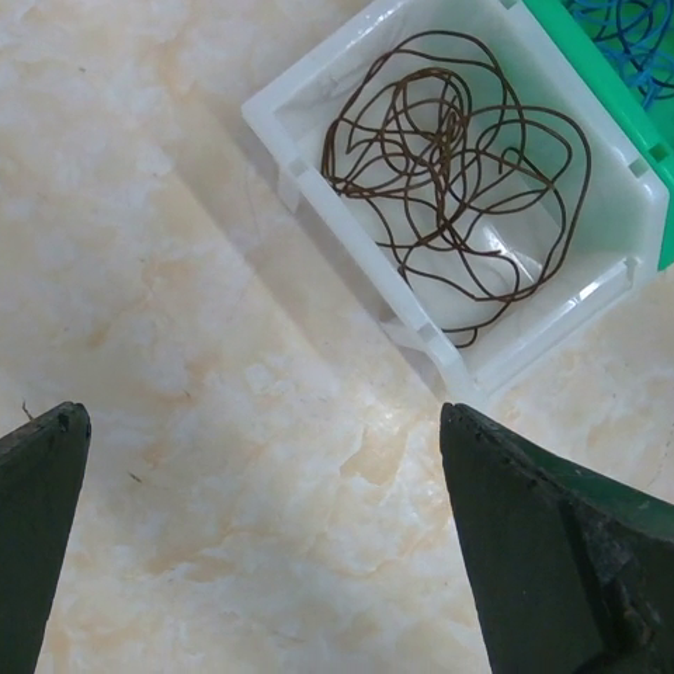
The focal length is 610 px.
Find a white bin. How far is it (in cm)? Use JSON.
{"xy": [289, 113], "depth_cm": 26.4}
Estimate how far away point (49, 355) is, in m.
0.342
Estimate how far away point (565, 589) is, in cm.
8.5
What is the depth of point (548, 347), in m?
0.298
